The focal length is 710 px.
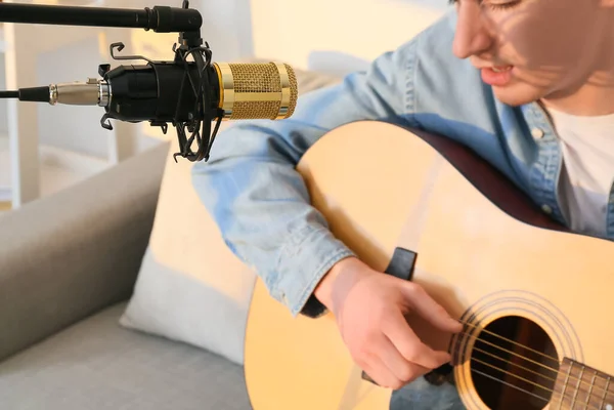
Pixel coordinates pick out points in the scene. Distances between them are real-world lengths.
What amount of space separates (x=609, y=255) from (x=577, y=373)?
0.12 metres

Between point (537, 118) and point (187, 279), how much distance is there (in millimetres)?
621

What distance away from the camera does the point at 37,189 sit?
1.56 meters

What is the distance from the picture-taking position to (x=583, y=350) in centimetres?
70

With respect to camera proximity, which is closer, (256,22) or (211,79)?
(211,79)

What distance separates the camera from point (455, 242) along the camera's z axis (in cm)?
79

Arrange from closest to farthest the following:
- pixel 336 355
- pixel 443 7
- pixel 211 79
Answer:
1. pixel 211 79
2. pixel 336 355
3. pixel 443 7

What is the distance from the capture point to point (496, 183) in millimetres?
828

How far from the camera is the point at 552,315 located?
72cm

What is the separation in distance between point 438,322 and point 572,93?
29cm

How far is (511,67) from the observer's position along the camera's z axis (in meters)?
0.73

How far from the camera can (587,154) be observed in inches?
31.4

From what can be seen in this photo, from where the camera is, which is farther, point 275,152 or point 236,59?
point 236,59

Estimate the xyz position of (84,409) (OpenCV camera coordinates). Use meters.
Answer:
(-0.32, 0.29, 1.02)

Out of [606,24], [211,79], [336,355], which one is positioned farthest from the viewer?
[336,355]

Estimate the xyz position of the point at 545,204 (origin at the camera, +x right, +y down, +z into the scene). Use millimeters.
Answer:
(279, -1, 828)

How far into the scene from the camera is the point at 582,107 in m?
0.78

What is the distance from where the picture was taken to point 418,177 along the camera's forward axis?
0.83 metres

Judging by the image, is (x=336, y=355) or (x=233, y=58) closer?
(x=336, y=355)

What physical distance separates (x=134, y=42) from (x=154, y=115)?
4.23 ft

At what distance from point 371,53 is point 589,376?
0.71 m

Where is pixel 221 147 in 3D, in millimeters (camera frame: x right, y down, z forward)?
(-121, -82, 1006)

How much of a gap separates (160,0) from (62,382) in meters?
0.85
